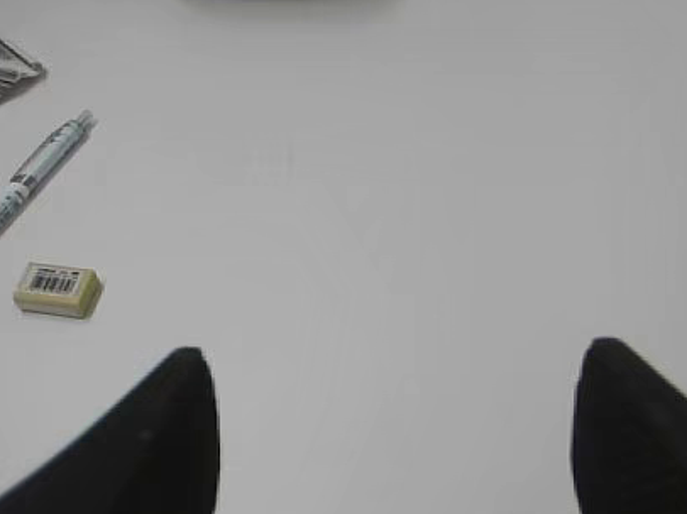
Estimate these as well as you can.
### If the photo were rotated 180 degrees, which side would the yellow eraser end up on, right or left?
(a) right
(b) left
a

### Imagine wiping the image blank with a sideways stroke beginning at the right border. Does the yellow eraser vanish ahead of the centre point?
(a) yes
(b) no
b

